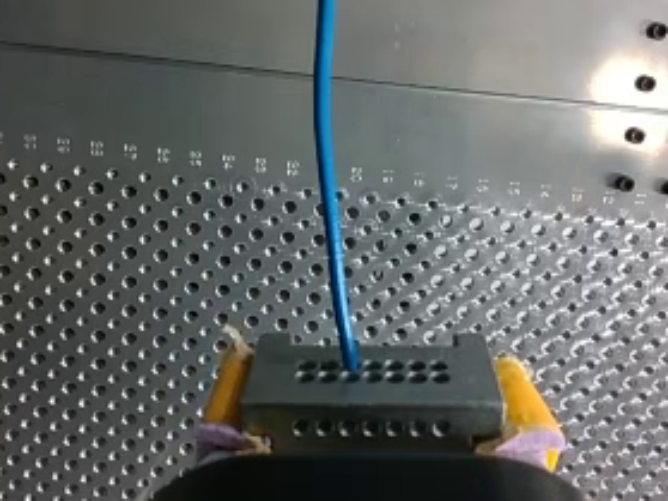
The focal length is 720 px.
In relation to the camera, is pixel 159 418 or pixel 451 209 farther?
pixel 159 418

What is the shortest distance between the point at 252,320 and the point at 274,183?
0.094 metres

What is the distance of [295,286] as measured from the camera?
1.557 ft

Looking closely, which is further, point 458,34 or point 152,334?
point 152,334

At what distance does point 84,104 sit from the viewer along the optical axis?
444mm

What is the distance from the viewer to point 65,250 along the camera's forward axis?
472mm

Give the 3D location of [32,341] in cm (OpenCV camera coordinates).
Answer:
(-20.0, 6.1, 48.8)

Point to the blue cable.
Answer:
(329,178)

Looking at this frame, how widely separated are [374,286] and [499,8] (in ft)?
0.610

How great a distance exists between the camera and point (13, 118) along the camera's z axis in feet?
1.469

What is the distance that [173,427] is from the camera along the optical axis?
50.4 cm

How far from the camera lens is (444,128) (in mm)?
442

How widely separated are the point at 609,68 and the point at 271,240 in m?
0.232

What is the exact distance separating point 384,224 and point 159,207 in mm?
142

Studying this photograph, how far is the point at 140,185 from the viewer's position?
1.499ft

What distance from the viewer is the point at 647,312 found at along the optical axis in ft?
1.553

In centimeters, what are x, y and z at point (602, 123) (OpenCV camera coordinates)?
(16.4, -7.8, 43.9)

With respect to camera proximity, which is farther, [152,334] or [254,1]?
[152,334]

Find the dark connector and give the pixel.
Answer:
[369, 387]
